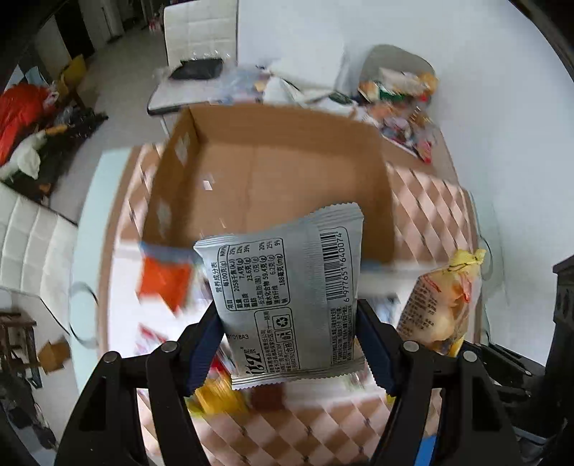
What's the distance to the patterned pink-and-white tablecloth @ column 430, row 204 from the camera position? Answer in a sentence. From the lens, the patterned pink-and-white tablecloth @ column 430, row 204 is about 44.9 centimetres away.
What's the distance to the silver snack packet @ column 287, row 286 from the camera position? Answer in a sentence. From the lens, the silver snack packet @ column 287, row 286 is about 10.0 centimetres away.
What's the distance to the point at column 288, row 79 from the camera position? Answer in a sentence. From the lens, the point at column 288, row 79 is about 71.7 centimetres away.
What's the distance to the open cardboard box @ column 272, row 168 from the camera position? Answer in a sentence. From the lens, the open cardboard box @ column 272, row 168 is about 38.8 centimetres away.
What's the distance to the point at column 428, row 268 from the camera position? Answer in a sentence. From the lens, the point at column 428, row 268 is about 41.1 centimetres away.
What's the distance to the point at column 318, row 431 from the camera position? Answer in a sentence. From the lens, the point at column 318, row 431 is about 30.5 centimetres away.
